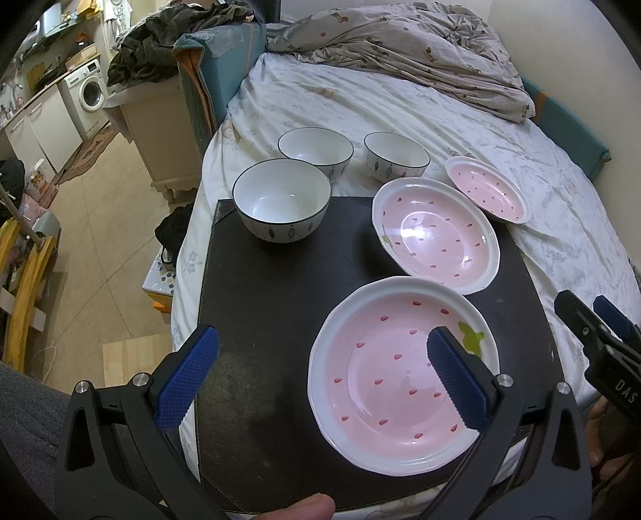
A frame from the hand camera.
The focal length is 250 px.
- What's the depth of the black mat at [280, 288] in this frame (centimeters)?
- approximately 26.5cm
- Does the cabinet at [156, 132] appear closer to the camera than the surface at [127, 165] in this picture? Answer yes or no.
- yes
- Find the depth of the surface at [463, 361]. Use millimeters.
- approximately 72mm
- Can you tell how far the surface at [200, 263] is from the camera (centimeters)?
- approximately 27.7cm
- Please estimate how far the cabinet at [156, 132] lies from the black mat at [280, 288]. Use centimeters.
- approximately 73.5cm
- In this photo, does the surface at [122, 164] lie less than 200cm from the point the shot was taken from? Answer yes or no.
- yes
